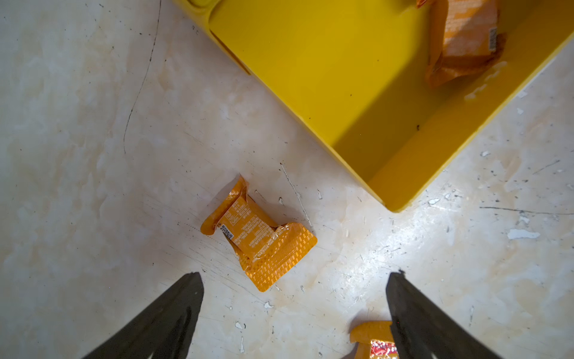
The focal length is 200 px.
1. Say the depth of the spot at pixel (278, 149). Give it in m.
0.173 metres.
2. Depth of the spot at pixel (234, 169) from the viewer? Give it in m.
0.180 metres.
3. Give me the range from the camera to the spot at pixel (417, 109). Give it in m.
0.154 metres.
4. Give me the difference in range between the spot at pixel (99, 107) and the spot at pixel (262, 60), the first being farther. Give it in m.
0.028 metres.
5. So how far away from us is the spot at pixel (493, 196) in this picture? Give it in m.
0.154 metres.
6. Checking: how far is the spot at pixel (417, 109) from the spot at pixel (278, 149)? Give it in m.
0.113 metres.
